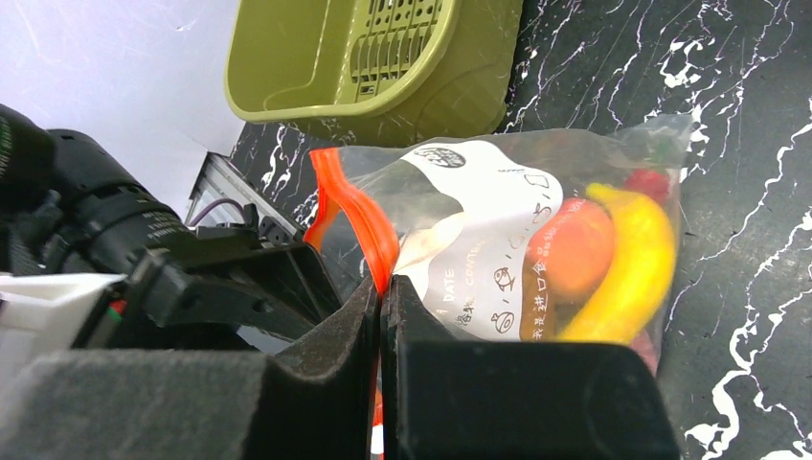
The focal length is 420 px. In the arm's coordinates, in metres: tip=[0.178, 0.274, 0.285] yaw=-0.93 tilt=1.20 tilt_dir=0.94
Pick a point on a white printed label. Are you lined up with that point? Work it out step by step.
White printed label: at (466, 280)
Going straight down, the gripper lands at: (576, 307)
Gap right in the picture ≈ 0.015 m, after correcting for the viewing angle (in raw pixels, the point is left of the landing spot)
Gap up in the picture ≈ 0.003 m
Picture right, in the arm's axes = (cos(yaw), sin(yaw)) = (cos(-0.93), sin(-0.93)) = (0.598, -0.802)
Picture up, in the arm's axes = (-sin(yaw), cos(yaw)) = (0.802, 0.598)
Move = gap right * picture right + gap up * picture up = 0.015 * (0.598, -0.802) + 0.003 * (0.802, 0.598) = (0.011, -0.010) m
New position = tip + move = (0.178, 0.274) + (0.011, -0.010) = (0.189, 0.264) m
Length of the move = sqrt(0.011^2 + (-0.010)^2) = 0.015 m
Lined up (within 0.02 m)? 0.015 < 0.02, so yes
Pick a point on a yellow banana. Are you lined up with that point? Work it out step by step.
Yellow banana: at (619, 310)
Going straight down, the gripper lands at: (576, 307)
Gap right in the picture ≈ 0.050 m
Gap up in the picture ≈ -0.008 m
Picture right, in the arm's axes = (cos(yaw), sin(yaw)) = (cos(-0.93), sin(-0.93)) = (0.598, -0.802)
Picture up, in the arm's axes = (-sin(yaw), cos(yaw)) = (0.802, 0.598)
Move = gap right * picture right + gap up * picture up = 0.050 * (0.598, -0.802) + (-0.008) * (0.802, 0.598) = (0.023, -0.045) m
New position = tip + move = (0.178, 0.274) + (0.023, -0.045) = (0.201, 0.229) m
Length of the move = sqrt(0.023^2 + (-0.045)^2) = 0.051 m
Lined up (within 0.02 m)? 0.051 >= 0.02, so no
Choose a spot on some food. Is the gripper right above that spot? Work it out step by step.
Food: at (571, 244)
Going straight down, the gripper lands at: (576, 307)
Gap right in the picture ≈ 0.035 m
Gap up in the picture ≈ 0.029 m
Picture right, in the arm's axes = (cos(yaw), sin(yaw)) = (cos(-0.93), sin(-0.93)) = (0.598, -0.802)
Picture up, in the arm's axes = (-sin(yaw), cos(yaw)) = (0.802, 0.598)
Move = gap right * picture right + gap up * picture up = 0.035 * (0.598, -0.802) + 0.029 * (0.802, 0.598) = (0.044, -0.011) m
New position = tip + move = (0.178, 0.274) + (0.044, -0.011) = (0.222, 0.263) m
Length of the move = sqrt(0.044^2 + (-0.011)^2) = 0.045 m
Lined up (within 0.02 m)? 0.045 >= 0.02, so no
